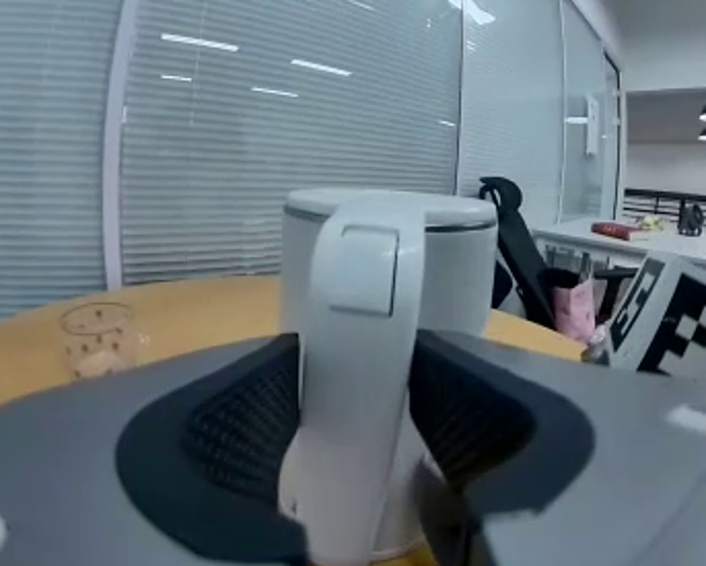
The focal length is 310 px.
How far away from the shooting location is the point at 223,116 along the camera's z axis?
61.5 cm

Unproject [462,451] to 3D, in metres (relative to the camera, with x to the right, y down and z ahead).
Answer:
(0.033, 0.055, 0.096)

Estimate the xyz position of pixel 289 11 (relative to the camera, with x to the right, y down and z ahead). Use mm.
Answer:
(-175, -674, 580)

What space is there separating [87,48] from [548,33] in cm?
212.7

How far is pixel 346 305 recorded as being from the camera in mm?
104

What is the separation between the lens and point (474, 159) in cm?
111.2

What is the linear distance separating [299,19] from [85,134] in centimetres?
58.9

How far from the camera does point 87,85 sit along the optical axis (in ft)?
1.429

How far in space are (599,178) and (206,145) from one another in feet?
9.718

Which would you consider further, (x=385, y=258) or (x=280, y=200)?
(x=280, y=200)

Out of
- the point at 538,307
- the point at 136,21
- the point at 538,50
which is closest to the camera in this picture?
the point at 136,21

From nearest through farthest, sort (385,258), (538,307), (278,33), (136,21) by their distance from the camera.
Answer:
(385,258) → (136,21) → (278,33) → (538,307)

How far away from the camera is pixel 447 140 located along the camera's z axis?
3.306 feet

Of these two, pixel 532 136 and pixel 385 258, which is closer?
pixel 385 258

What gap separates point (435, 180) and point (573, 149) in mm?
1436

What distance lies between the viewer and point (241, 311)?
59.2 centimetres

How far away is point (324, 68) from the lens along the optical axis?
27.12 inches

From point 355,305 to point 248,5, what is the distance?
2.704ft

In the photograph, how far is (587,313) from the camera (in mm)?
1020

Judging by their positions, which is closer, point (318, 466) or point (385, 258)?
point (385, 258)

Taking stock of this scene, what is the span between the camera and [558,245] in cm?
147.0

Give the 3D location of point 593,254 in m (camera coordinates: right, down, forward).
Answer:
(1.209, -0.075, 1.346)

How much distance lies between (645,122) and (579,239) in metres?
2.830
